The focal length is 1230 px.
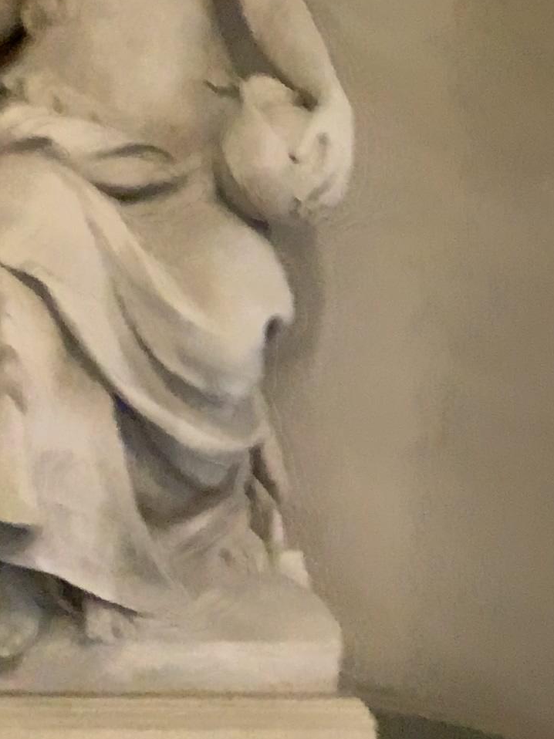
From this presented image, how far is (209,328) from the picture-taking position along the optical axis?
10.4 feet

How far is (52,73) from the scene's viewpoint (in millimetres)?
3646

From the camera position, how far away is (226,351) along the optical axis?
3.20 meters

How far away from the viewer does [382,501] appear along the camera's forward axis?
4285mm

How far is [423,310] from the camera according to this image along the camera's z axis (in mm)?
4220

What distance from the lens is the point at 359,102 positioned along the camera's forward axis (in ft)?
14.1

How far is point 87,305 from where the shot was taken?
9.96 feet

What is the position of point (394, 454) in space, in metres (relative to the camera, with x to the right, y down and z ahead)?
(0.40, 0.29, 4.26)

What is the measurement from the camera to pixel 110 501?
3237 millimetres

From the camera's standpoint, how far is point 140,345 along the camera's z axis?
3209 mm

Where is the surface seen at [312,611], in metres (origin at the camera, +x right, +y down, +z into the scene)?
(0.11, 0.69, 3.61)
